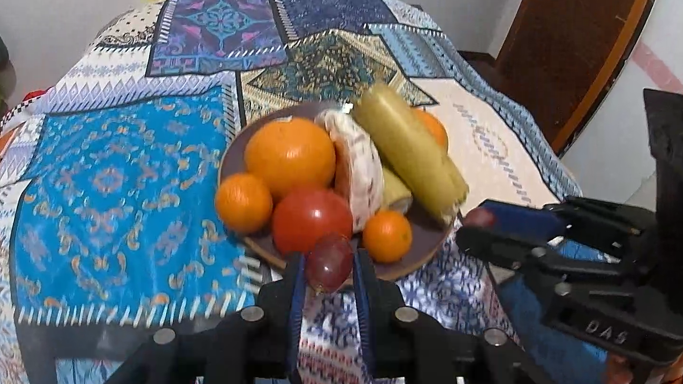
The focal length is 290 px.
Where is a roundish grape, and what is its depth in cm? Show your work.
Pixel: (329, 269)
Opposite edges: (329, 235), (329, 293)
Size in pixels = 293 - 235 = 58 px
Actual size ≈ 2.5 cm
Depth = focal length * actual size / size in pixels = 290 * 2.5 / 58 = 12.5 cm
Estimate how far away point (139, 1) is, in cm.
81.3
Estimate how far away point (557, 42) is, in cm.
130.0
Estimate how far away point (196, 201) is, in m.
0.205
